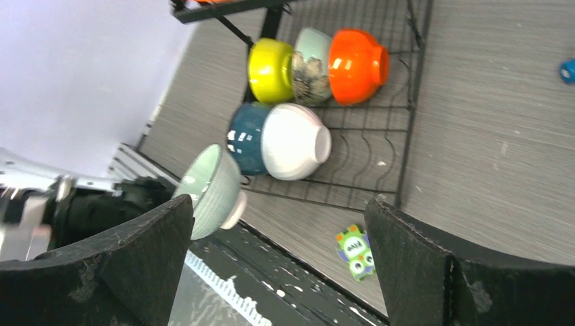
**Question:** Compared with the pale mint bowl at [210, 183], is the green toy farther from the camera or closer to it?
**Answer:** farther

**Question:** gripper right or left of the pale mint bowl at [210, 183]?
**Answer:** right

**Question:** Across the image, toward the green toy, which way does the pale mint bowl at [210, 183] need to go? Left or right?
**Answer:** right

